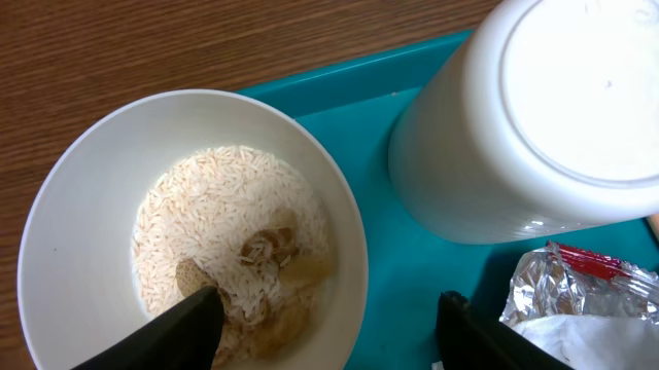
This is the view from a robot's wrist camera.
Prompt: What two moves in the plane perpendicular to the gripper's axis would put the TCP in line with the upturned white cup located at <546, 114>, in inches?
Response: right: 1.8 inches and up: 2.2 inches

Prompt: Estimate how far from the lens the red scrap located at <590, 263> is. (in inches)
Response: 5.4 inches

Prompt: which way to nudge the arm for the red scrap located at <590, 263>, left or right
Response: right

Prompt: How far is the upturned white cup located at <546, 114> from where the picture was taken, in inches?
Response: 2.6 inches

